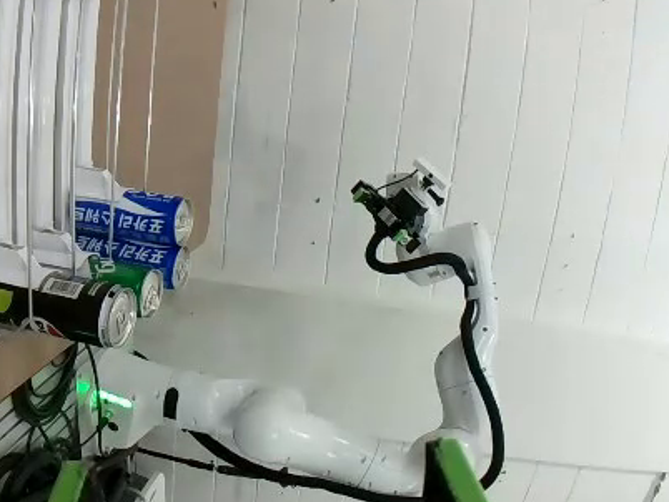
Where along the depth axis is the rack at pixel (35, 122), counting from the camera in metres?
0.53
Tell me the distance from the viewpoint to pixel (272, 185). Answer in metres.
2.10
I'm trying to figure out if pixel (578, 481) or pixel (260, 429) is closer to the camera. Which?
pixel (260, 429)
How far from the camera would you say pixel (305, 57) is in metres?
1.97
If I drew a straight line from pixel (516, 489) to the rack at pixel (35, 122), how long would it be in metres?
2.27
